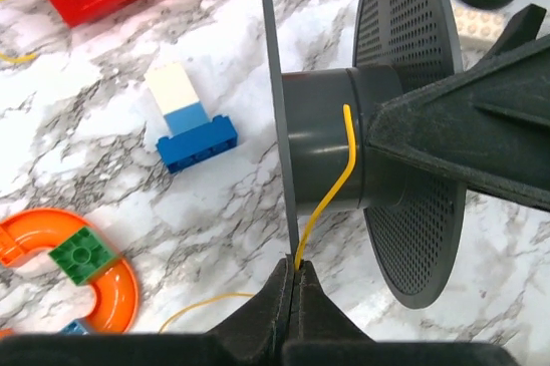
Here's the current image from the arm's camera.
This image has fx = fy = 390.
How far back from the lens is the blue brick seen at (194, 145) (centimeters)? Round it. about 32 centimeters
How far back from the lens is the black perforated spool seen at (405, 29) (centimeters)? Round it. about 18 centimeters
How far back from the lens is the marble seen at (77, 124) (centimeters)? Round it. about 33 centimeters
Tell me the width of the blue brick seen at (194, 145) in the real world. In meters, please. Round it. about 0.03 meters
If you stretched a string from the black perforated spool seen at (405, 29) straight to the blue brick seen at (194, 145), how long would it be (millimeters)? about 199 millimeters
